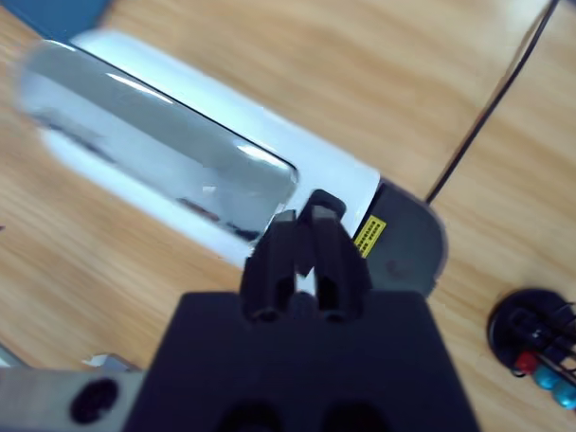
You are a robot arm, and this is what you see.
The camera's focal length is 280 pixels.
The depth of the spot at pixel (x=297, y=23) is 359 mm.
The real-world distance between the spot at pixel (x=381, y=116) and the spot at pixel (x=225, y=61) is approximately 213 mm.
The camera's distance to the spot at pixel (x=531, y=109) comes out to 324 mm.
